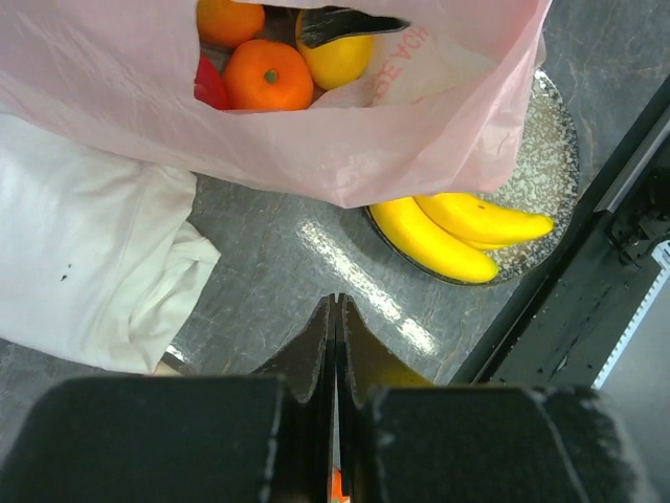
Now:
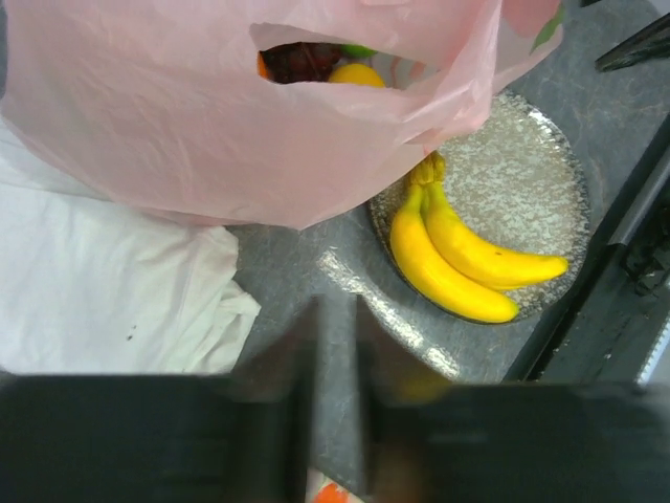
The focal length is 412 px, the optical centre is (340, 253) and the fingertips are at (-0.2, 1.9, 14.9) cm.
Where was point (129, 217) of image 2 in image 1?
[68, 143]
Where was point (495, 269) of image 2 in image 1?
[477, 225]
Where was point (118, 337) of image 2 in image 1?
[51, 277]
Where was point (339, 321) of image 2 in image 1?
[307, 274]
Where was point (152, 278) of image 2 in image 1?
[92, 212]
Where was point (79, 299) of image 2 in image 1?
[5, 232]
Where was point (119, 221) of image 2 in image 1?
[56, 147]
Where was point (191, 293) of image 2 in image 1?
[137, 232]
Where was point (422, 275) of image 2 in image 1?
[398, 227]
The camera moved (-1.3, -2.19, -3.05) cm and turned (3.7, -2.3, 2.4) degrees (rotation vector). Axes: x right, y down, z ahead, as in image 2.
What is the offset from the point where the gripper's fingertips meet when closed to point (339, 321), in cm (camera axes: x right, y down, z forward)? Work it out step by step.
Same point in image 1: (307, 274)
Lens distortion: small
Corrected for the turn = (307, 274) rotated by (-3.7, 2.3, -2.4) degrees = (325, 302)
Parallax in y = 302 - 321 = -19 px
Pixels from centre = 302 - 253 = 49 px
Depth = (focal length × move down - pixels from centre × move ahead) / parallax = (412 × (-2.19) - 49 × (-3.05)) / (-19) = (-902.28 - (-149.45)) / (-19) = -752.83 / (-19) = 39.6 cm
Right of the camera = (x - centre x) × depth / focal length = (339 - 340) × 39.6 / 412 = -0.1 cm
Down from the camera = (y - centre y) × depth / focal length = (321 - 253) × 39.6 / 412 = 6.5 cm
From the fingertips = (right, down, depth) - fingertips = (-0.1, 6.5, 39.6) - (-0.2, 1.9, 14.9) = (0.1, 4.6, 24.7) cm
Would the fingertips close on that exact spot? no
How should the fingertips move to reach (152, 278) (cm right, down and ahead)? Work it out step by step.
Same point in image 1: (92, 212)
Lens distortion: small
Corrected for the turn = (92, 212) rotated by (-3.7, 2.3, -2.4) degrees = (114, 249)
Parallax in x = 114 - 152 = -38 px
Pixels from centre = 114 - 340 = -226 px
Depth = (focal length × move right - pixels from centre × move ahead) / parallax = (412 × (-1.3) - (-226) × (-3.05)) / (-38) = (-535.6 - 689.3) / (-38) = -1224.9 / (-38) = 32.2 cm
Right of the camera ≈ -14.8 cm
Down from the camera ≈ 2.0 cm
From the fingertips = (right, down, depth) - fingertips = (-14.8, 2.0, 32.2) - (-0.2, 1.9, 14.9) = (-14.6, 0.1, 17.3) cm
Would the fingertips close on that exact spot? no
